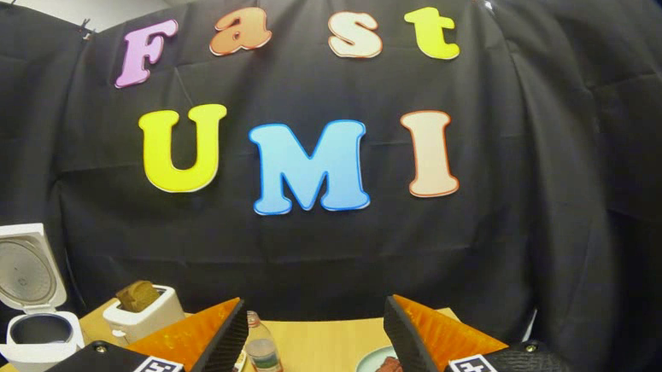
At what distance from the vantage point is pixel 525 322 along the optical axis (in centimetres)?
71.7

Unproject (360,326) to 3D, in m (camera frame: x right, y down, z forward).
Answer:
(0.085, 0.427, 0.648)

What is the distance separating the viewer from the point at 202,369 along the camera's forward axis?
0.068 m

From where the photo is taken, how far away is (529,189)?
0.776 metres

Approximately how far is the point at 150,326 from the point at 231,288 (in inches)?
14.37

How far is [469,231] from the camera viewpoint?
0.794m

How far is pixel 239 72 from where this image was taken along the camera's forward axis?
81.5cm

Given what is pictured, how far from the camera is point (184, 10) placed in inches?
31.62

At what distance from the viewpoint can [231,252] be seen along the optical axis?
2.592 ft

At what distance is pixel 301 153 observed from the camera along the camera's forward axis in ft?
2.646

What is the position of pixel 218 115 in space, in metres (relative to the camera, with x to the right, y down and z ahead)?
(-0.359, -0.258, 0.802)

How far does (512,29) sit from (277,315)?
1.531 meters

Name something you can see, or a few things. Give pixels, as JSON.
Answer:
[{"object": "rice cooker", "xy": [39, 339]}]

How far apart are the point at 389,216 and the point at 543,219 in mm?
539

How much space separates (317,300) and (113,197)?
80.8 centimetres
